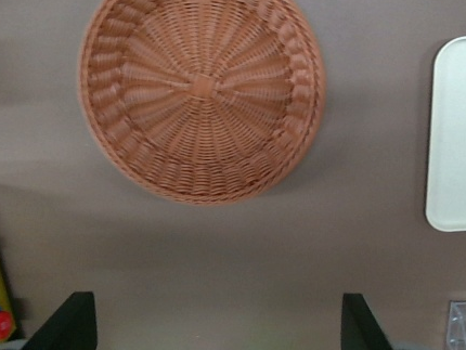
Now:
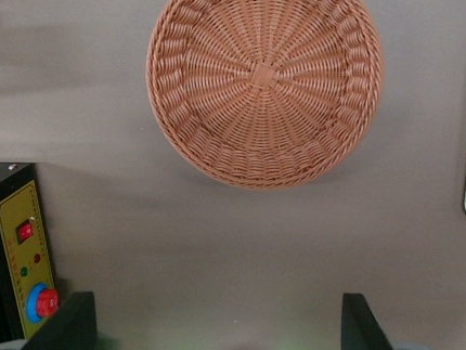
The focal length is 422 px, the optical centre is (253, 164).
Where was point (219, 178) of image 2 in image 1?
[163, 195]
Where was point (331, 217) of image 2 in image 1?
[287, 229]
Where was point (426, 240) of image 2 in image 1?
[388, 249]
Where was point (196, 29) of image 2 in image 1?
[130, 41]
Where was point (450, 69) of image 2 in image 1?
[401, 72]
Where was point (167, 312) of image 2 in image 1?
[128, 329]
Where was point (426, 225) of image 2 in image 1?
[387, 235]
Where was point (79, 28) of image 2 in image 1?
[13, 44]
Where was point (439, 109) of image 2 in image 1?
[393, 115]
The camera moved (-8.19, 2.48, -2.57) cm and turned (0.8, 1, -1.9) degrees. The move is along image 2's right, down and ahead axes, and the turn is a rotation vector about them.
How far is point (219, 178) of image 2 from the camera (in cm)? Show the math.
In image 1: (163, 195)
Lens distortion: small
With the camera's turn undone = (163, 195) rotated by (-0.8, -1, 1.9) degrees = (154, 198)
Shift in x = 154 - 219 = -65 px
Pixels from centre = 154 - 253 = -99 px
Depth = (focal length × move right - pixels from centre × move ahead) / shift = (422 × (-8.19) - (-99) × (-2.57)) / (-65) = (-3456.18 - 254.43) / (-65) = -3710.61 / (-65) = 57.1 cm
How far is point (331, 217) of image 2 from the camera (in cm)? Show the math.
In image 1: (287, 229)
Lens distortion: small
With the camera's turn undone = (287, 229) rotated by (-0.8, -1, 1.9) degrees = (277, 236)
Shift in x = 277 - 331 = -54 px
Pixels from centre = 277 - 253 = 24 px
Depth = (focal length × move right - pixels from centre × move ahead) / shift = (422 × (-8.19) - 24 × (-2.57)) / (-54) = (-3456.18 - (-61.68)) / (-54) = -3394.5 / (-54) = 62.9 cm
